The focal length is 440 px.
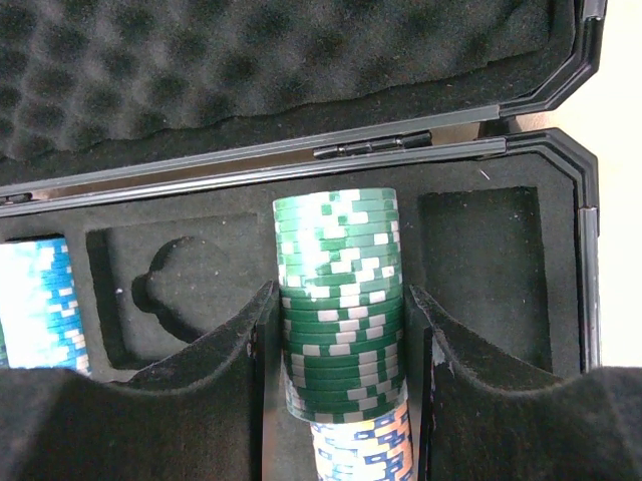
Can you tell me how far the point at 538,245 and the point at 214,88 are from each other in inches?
5.20

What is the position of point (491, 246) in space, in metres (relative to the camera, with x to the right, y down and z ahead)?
(0.066, 0.002, 0.166)

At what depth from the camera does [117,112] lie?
0.612 feet

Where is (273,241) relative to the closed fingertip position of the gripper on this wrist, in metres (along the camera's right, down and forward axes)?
(-0.027, -0.017, 0.025)

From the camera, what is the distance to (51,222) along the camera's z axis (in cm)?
21.3

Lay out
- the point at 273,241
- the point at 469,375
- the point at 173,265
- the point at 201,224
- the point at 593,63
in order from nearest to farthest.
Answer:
the point at 469,375, the point at 593,63, the point at 273,241, the point at 201,224, the point at 173,265

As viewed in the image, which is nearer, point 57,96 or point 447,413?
point 447,413

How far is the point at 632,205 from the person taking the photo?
17.2 centimetres

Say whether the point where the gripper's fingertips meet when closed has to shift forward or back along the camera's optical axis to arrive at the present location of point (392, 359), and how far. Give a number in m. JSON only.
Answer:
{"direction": "back", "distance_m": 0.023}

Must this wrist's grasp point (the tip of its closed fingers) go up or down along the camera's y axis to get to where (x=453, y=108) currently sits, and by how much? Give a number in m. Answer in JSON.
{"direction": "up", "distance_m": 0.060}

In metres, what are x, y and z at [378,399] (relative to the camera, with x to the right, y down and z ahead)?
(0.017, 0.046, 0.123)

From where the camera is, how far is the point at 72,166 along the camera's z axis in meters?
0.200

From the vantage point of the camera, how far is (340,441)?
15.6 cm

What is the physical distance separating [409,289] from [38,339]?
0.576ft

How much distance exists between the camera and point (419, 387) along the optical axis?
0.101m

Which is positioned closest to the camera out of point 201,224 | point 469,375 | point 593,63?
point 469,375

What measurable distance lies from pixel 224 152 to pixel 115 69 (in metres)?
0.053

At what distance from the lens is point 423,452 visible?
9.6 centimetres

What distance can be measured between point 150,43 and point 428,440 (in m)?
0.160

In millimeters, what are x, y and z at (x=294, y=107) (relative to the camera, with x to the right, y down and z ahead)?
(-10, -51, 168)

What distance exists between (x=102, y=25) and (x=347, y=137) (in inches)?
3.85

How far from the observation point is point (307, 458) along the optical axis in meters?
0.181

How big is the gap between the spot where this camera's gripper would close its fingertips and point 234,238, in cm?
6.6

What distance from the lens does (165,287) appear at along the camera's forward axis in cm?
22.1

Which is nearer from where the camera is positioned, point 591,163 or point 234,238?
point 591,163

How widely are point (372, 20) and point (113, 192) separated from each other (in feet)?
0.431

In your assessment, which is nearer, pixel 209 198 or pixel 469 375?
pixel 469 375
